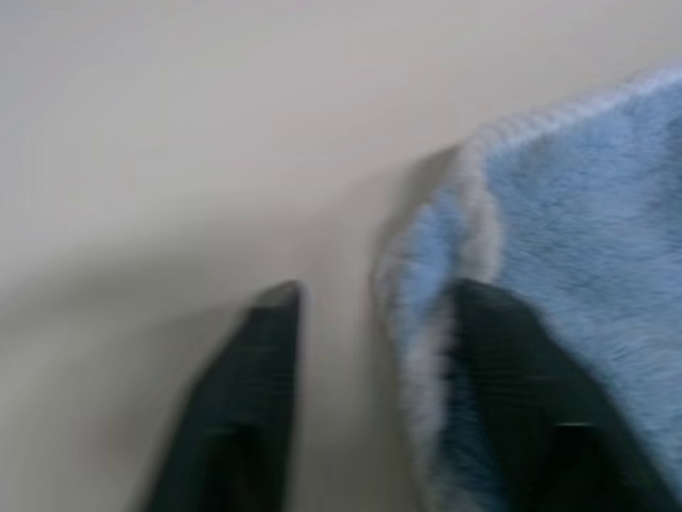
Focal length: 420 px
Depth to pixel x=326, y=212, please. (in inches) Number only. 4.9
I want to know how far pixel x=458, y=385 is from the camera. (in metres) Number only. 0.089
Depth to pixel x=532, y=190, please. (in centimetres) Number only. 10.8
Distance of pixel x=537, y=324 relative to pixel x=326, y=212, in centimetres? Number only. 6.7
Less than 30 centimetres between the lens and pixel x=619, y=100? Yes.
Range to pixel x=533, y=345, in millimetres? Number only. 71
